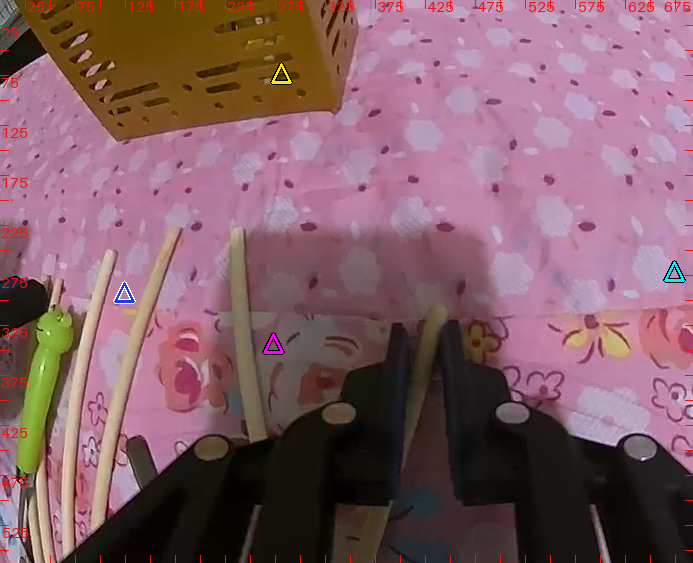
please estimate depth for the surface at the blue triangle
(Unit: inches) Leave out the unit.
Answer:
6.7
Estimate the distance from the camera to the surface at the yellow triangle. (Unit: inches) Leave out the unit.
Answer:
6.6
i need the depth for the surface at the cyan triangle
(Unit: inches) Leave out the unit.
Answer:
4.4
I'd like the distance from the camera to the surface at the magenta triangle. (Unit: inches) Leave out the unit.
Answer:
5.6
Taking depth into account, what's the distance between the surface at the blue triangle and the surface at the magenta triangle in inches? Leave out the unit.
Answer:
3.2
